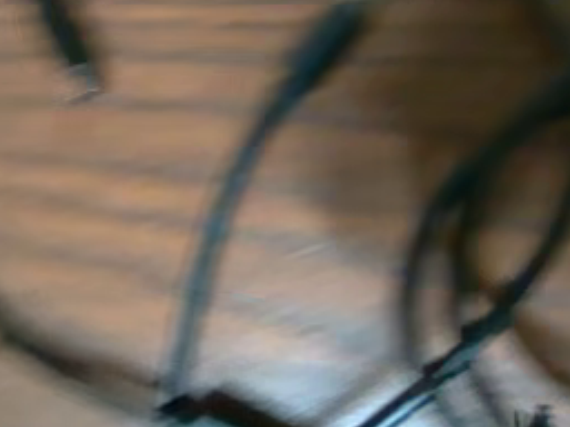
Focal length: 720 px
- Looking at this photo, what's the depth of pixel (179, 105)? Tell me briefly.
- Along the camera's viewing axis, pixel (179, 105) is 7.2 in out.
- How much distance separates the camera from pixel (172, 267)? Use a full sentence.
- From where the picture was taken, pixel (172, 267) is about 7.2 in away.
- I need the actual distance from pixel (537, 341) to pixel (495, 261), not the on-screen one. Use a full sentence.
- The real-world distance between pixel (537, 341) and pixel (495, 261) is approximately 0.8 in.
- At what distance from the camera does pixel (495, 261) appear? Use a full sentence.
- The estimated depth of pixel (495, 261) from the camera is 6.4 in.
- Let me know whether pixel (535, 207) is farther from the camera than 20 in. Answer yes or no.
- no
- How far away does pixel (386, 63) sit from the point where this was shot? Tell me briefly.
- The camera sees pixel (386, 63) at a depth of 6.7 in.
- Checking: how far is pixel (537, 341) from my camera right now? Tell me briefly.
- The scene depth at pixel (537, 341) is 6.3 in.
